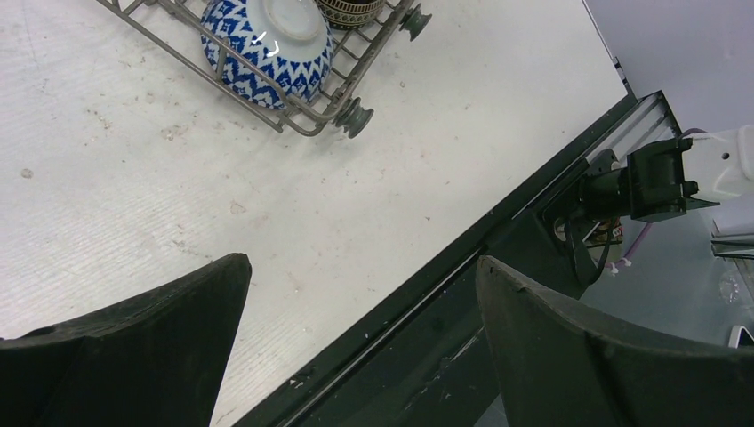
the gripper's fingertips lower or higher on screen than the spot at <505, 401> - higher
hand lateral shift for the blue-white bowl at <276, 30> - left by 7.4cm
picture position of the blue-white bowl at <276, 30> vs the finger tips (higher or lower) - higher
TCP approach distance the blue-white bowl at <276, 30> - 21.6cm
